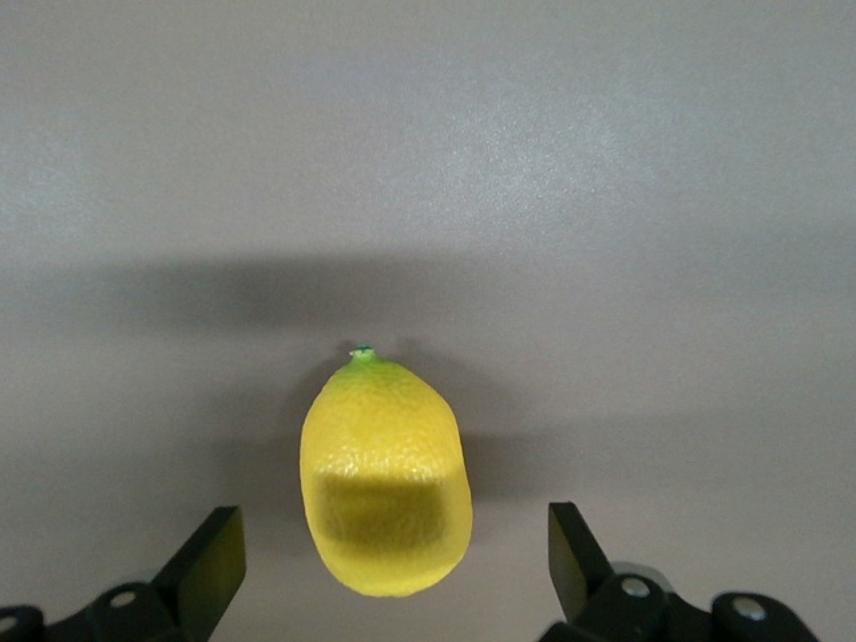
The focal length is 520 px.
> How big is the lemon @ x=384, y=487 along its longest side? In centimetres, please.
about 8.9 cm
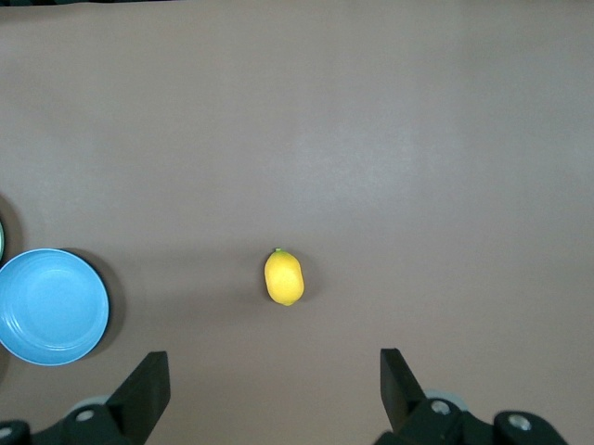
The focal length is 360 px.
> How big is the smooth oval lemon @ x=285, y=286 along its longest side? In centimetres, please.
about 9.4 cm
